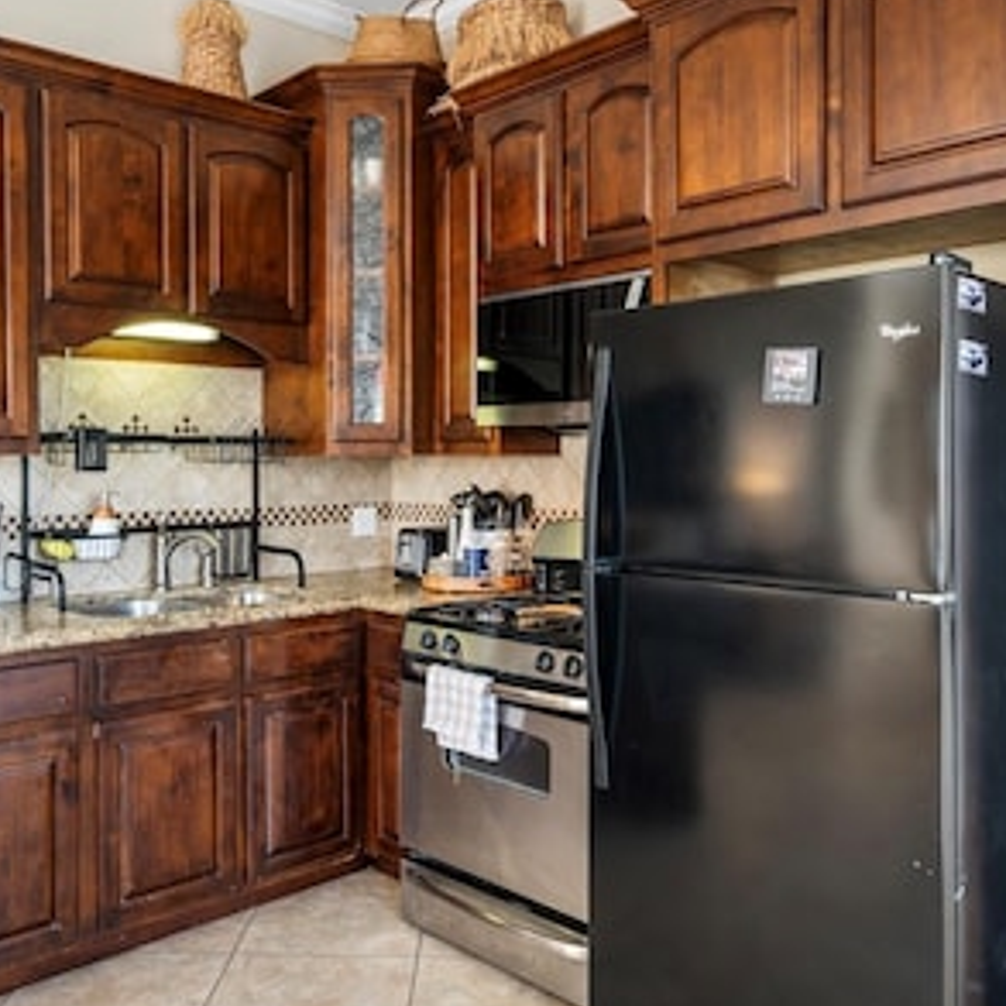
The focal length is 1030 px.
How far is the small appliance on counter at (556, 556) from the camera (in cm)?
327.0
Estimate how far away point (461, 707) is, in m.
2.691
